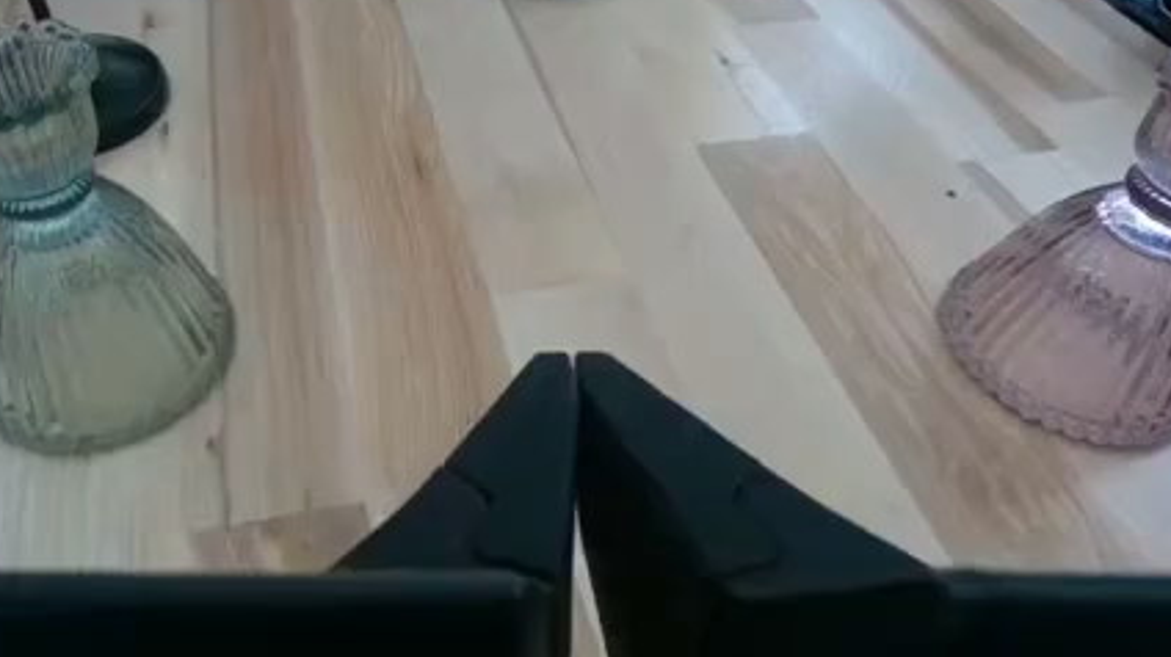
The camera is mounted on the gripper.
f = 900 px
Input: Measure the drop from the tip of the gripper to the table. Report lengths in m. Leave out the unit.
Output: 0.108
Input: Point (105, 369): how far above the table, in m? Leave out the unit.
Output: 0.021
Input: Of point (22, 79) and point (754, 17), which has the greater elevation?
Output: point (22, 79)
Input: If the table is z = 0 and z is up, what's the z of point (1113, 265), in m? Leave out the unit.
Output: 0.041
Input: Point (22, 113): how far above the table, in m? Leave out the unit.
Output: 0.089
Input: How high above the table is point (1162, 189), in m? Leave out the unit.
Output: 0.065
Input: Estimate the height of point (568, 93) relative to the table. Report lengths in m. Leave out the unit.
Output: 0.000
